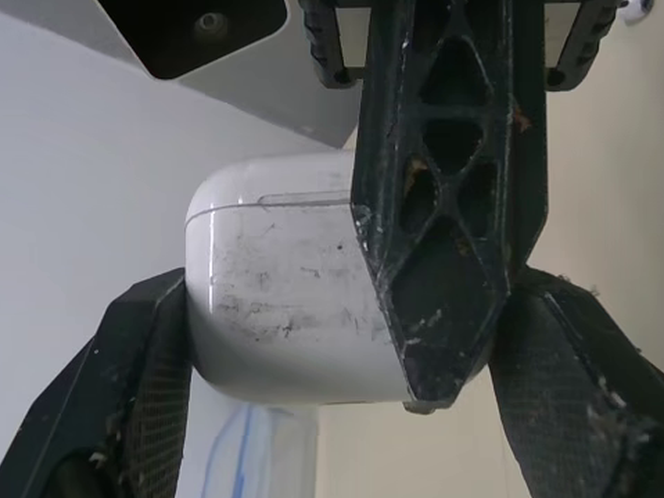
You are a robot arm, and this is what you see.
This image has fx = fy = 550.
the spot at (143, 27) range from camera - 11.9cm
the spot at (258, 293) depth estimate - 8.4cm
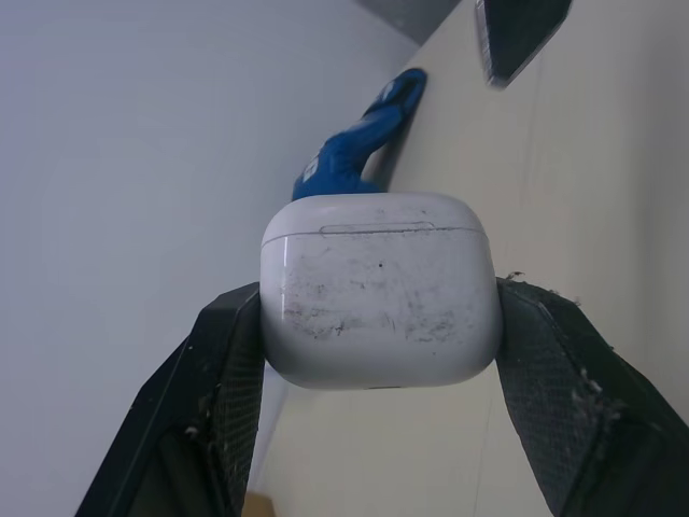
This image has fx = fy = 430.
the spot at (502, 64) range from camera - 10.4cm
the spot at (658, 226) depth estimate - 20.7cm
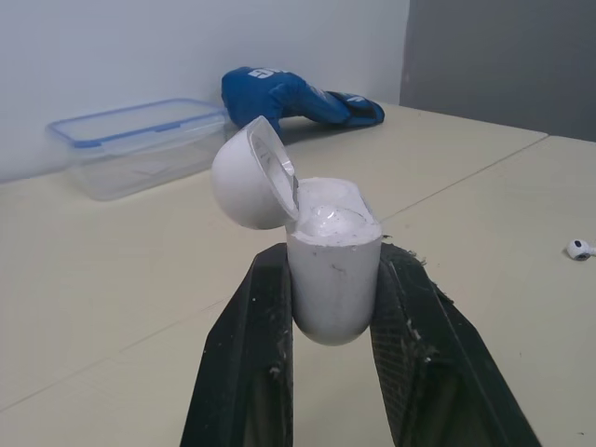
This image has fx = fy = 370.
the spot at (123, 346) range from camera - 23.4cm
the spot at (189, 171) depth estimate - 48.9cm
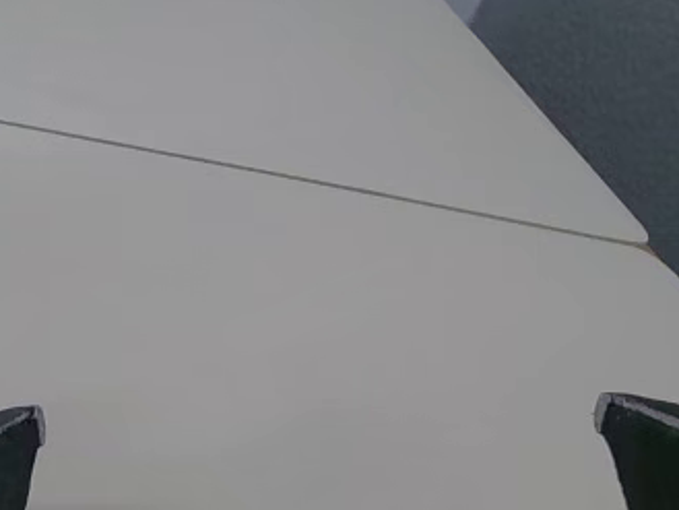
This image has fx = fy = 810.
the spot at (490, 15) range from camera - 63.7cm
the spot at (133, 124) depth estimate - 22.5cm
